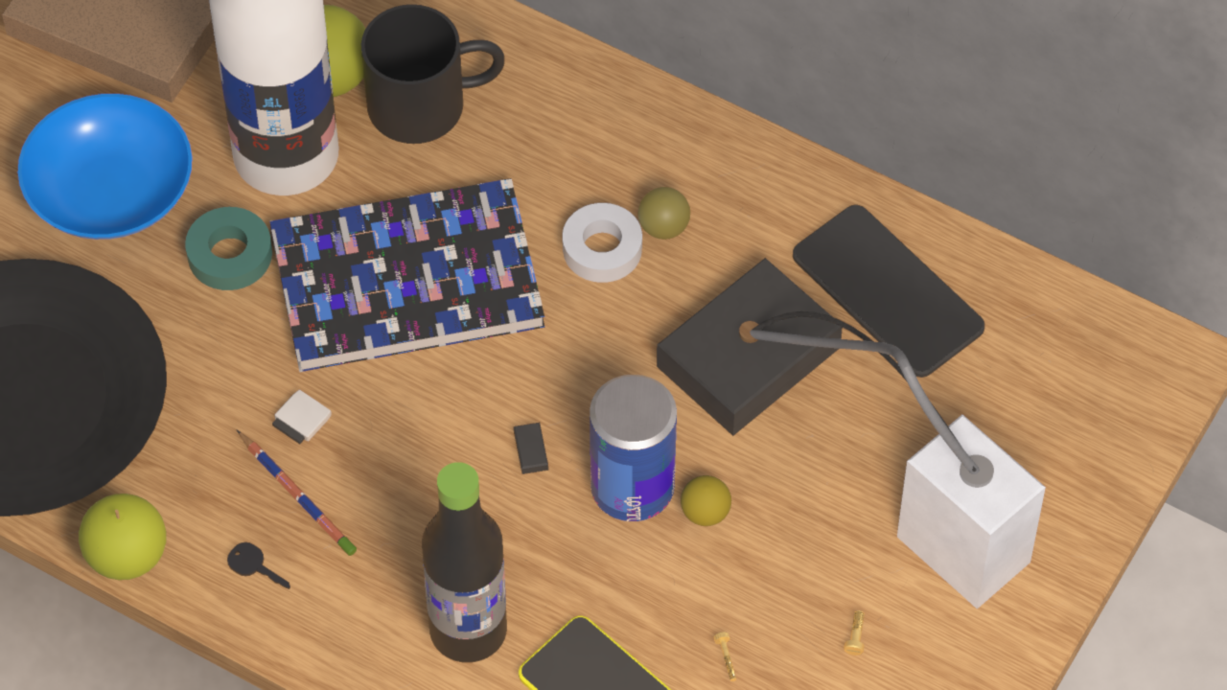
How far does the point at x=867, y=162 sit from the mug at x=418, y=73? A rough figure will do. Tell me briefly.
The mug at x=418, y=73 and the point at x=867, y=162 are 0.6 m apart.
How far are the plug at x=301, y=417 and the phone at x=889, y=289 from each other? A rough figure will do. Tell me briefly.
The distance from the plug at x=301, y=417 to the phone at x=889, y=289 is 0.5 m.
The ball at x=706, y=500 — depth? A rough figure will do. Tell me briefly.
From the viewpoint of this photo, the ball at x=706, y=500 is 2.9 m away.
